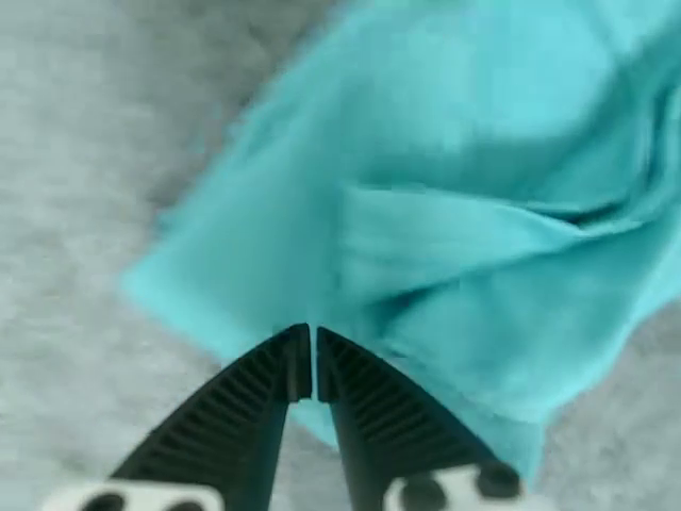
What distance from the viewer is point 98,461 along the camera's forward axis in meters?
0.178

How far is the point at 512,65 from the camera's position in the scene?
0.429 ft

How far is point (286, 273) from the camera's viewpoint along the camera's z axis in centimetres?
14.8

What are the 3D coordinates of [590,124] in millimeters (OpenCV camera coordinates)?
(70, -37, 133)

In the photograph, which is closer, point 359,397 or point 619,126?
point 359,397

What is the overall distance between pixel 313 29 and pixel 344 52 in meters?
0.011

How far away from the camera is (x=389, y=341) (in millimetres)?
148

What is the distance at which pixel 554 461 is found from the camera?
0.171m

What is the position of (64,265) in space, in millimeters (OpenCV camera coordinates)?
(-90, 3, 158)

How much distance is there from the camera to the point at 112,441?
17.5 cm

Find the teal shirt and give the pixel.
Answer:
(458, 213)

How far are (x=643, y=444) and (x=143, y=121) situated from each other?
0.649 feet

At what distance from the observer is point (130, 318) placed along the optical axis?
0.162 m

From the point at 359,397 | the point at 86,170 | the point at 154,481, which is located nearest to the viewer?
the point at 154,481

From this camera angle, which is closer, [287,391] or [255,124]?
[287,391]

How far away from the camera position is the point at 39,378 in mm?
169

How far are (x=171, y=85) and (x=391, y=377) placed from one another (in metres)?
0.105
